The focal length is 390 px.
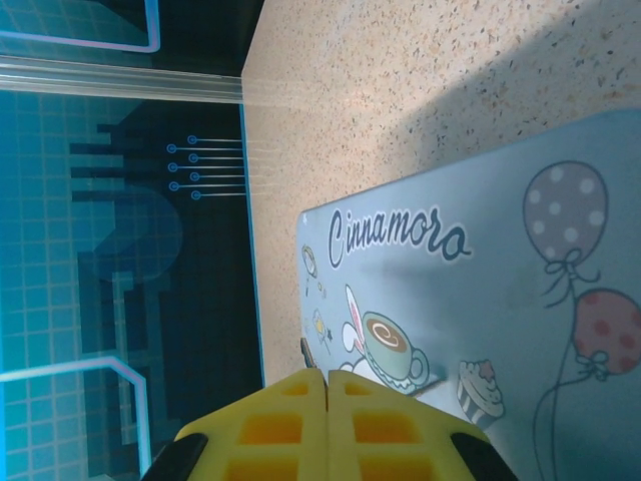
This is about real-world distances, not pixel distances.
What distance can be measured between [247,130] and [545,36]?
23.54 inches

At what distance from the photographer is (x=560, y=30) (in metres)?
0.142

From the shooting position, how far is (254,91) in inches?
24.49

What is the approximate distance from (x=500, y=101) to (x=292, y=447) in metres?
0.166

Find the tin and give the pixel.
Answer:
(482,300)

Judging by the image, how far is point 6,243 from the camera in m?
0.639

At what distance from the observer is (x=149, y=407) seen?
2.255ft

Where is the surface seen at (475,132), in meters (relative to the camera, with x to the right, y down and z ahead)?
(0.073, -0.053, 0.185)

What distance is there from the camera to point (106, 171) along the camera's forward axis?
2.308 feet

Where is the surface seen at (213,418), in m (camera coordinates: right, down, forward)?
(-0.019, 0.031, 0.069)

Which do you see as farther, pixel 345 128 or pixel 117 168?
pixel 117 168

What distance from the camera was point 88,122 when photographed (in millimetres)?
700

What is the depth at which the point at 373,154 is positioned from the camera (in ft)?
0.914

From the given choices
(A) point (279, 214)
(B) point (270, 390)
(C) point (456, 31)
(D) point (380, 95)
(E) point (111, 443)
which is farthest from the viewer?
(E) point (111, 443)

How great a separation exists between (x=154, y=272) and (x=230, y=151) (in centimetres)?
27.6

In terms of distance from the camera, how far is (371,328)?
0.133m

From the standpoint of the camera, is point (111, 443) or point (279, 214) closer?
point (279, 214)

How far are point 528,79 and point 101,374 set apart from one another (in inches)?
29.41
